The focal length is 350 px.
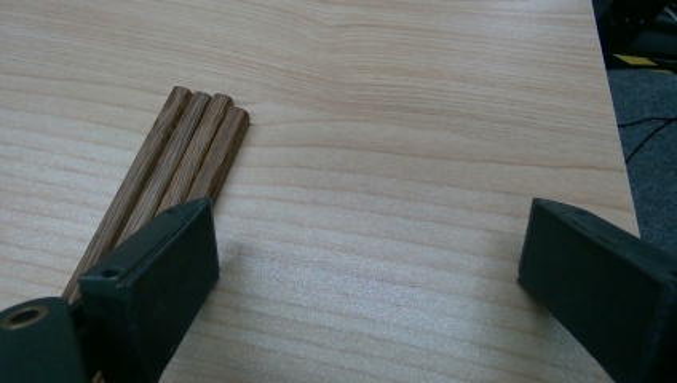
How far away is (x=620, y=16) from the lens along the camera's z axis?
1.014 m

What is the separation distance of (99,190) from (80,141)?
0.078 feet

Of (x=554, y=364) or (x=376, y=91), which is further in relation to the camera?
(x=376, y=91)

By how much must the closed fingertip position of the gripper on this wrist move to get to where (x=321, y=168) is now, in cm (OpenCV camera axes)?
(-1.4, -1.4, 0.3)

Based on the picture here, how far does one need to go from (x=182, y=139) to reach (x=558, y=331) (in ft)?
0.406

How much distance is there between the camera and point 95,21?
151 mm

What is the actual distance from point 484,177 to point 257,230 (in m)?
0.074

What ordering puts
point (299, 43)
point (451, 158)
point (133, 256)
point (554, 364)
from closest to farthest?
point (133, 256)
point (554, 364)
point (451, 158)
point (299, 43)

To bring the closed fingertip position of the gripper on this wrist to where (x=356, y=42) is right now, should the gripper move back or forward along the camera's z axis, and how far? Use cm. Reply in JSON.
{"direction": "forward", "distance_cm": 3.1}

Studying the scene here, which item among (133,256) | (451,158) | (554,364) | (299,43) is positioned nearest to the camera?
(133,256)

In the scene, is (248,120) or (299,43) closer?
(248,120)

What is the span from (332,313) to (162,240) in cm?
4.9

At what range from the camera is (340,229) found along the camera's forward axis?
105 millimetres

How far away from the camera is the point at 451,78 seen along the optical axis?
13.3 cm

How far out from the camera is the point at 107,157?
118mm

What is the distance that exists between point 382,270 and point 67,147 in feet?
0.379

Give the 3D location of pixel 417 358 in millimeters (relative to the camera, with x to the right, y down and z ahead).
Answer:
(21, 43, 89)

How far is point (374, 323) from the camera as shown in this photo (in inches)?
3.66

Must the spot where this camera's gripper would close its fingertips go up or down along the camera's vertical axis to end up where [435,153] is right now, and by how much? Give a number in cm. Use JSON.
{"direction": "up", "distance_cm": 1.9}

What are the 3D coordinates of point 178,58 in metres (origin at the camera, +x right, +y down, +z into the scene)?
(-0.065, -0.054, 0.140)

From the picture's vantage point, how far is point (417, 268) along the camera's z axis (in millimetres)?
100

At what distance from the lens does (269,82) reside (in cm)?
13.3

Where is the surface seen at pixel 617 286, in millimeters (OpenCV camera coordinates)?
(50, 17, 62)

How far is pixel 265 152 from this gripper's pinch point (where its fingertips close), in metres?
0.039

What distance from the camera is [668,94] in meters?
0.913

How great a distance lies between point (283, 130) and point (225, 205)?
1.31 inches

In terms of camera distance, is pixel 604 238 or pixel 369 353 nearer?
pixel 604 238
